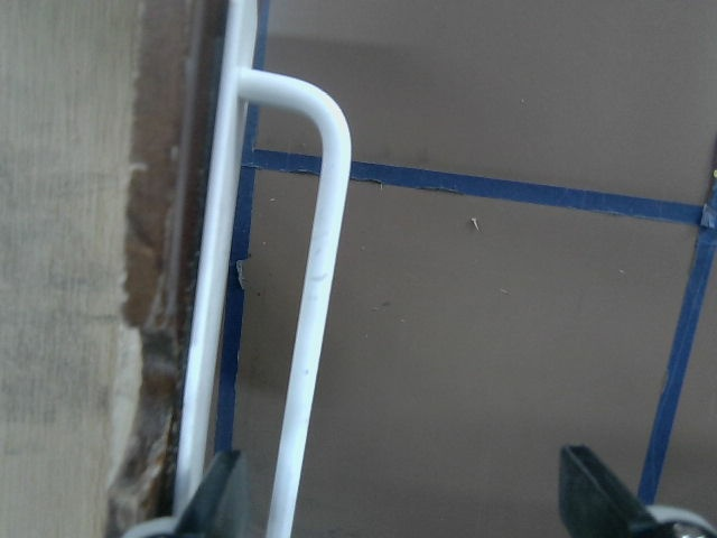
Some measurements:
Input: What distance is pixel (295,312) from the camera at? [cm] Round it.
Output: Depth: 28 centimeters.
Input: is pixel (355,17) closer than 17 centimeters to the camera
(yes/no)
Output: No
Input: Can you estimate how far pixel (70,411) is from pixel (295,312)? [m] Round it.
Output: Approximately 0.12 meters.
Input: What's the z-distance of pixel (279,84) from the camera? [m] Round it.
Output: Pixel (279,84) sits about 0.18 meters away.
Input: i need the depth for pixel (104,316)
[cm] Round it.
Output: I'd say 18 centimeters.
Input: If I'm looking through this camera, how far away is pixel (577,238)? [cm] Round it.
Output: The depth is 26 centimeters.
